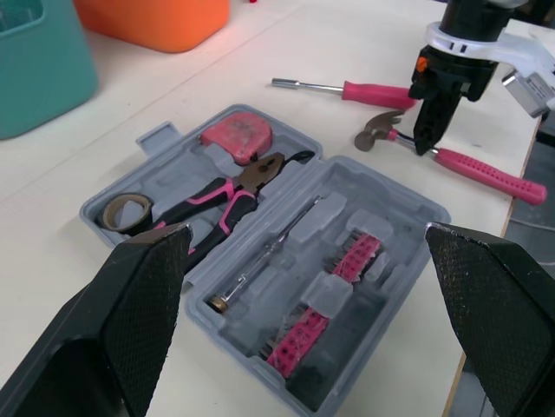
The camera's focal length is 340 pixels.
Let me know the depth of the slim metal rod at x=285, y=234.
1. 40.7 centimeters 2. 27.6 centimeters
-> 2
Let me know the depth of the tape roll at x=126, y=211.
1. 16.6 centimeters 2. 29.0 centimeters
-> 2
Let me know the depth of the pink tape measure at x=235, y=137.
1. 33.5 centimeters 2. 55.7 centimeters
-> 1
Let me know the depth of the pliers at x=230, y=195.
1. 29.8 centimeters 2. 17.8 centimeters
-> 1
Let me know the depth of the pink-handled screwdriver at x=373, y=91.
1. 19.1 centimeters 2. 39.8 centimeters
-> 2
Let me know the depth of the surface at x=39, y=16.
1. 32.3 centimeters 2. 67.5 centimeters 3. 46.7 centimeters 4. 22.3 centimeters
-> 1
